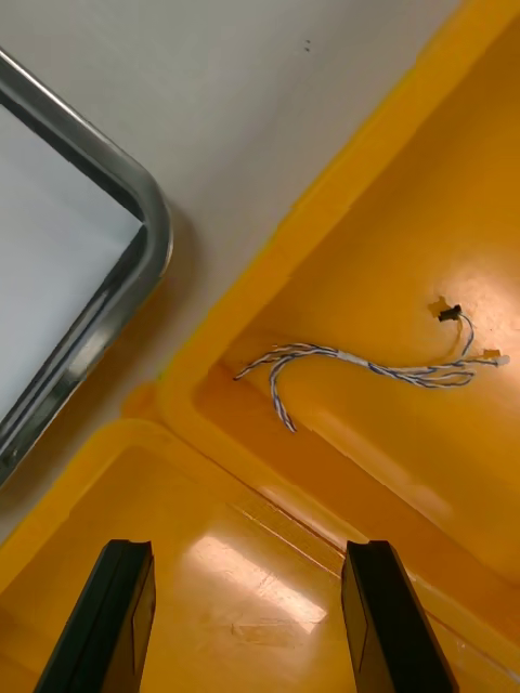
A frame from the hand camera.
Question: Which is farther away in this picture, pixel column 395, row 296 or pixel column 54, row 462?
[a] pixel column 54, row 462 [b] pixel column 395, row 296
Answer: a

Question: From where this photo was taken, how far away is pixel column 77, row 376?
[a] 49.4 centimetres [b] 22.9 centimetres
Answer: b

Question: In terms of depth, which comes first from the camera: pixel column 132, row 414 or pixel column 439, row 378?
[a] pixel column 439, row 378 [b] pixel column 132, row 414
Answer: b

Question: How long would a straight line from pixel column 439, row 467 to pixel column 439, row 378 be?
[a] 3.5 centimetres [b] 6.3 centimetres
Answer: b

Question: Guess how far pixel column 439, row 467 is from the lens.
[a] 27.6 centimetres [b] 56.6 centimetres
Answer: a

